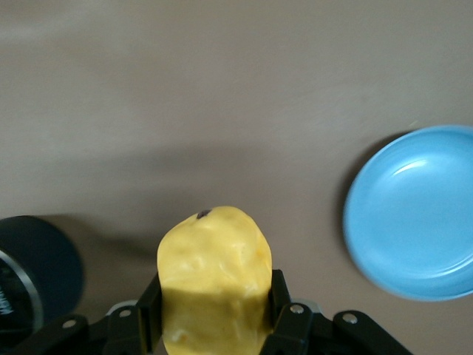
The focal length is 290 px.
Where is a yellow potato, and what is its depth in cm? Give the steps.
Location: (216, 266)
Opposite edges: (160, 280), (270, 280)
Span in pixels = 270 - 160 = 110 px
Real span ≈ 5.3 cm
Depth = focal length · real span / span in pixels = 290 · 5.3 / 110 = 14.0 cm
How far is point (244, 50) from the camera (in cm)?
32.6
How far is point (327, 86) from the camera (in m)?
0.324
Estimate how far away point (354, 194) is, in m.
0.320
